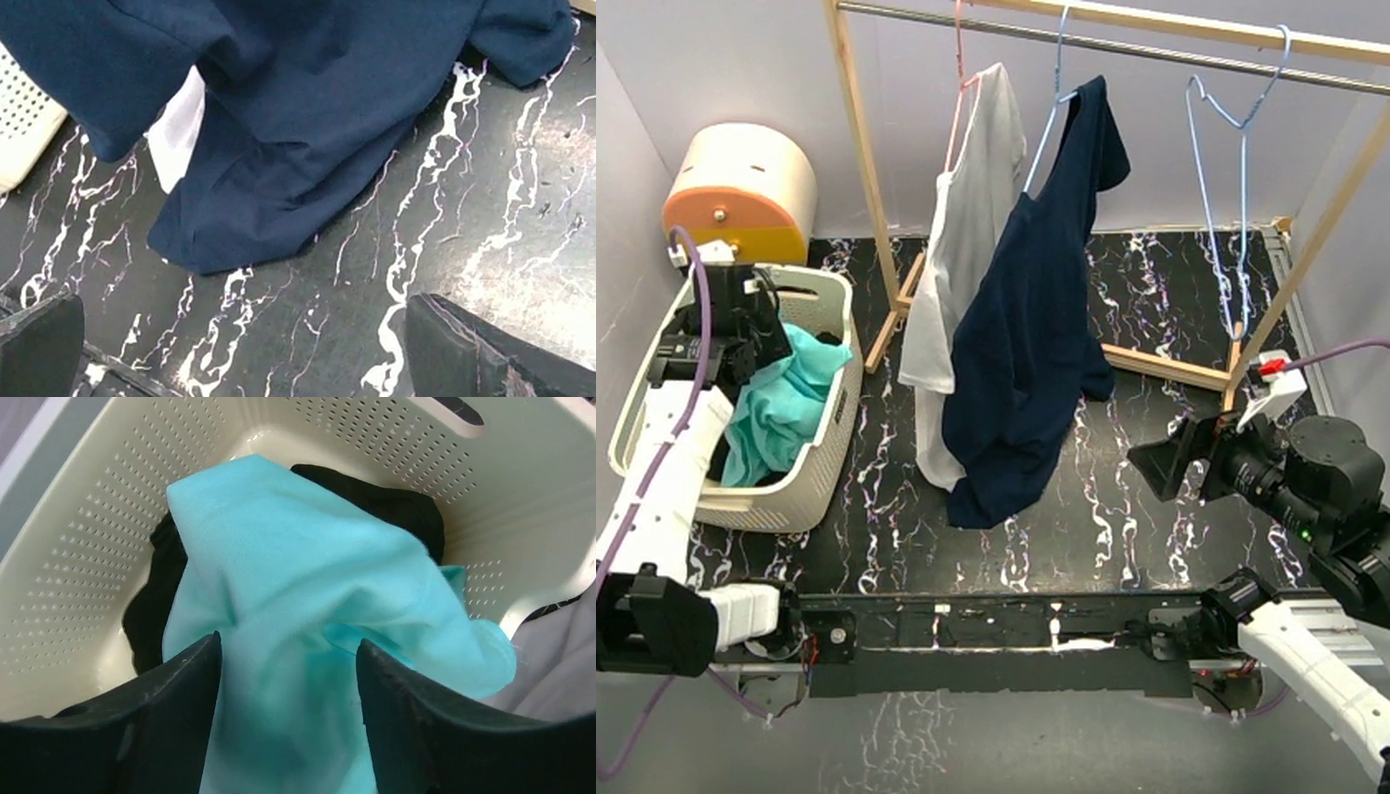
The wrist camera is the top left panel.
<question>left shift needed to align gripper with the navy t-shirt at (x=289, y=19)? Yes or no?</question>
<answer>no</answer>
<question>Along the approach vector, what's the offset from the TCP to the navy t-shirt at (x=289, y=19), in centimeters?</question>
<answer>28.0cm</answer>
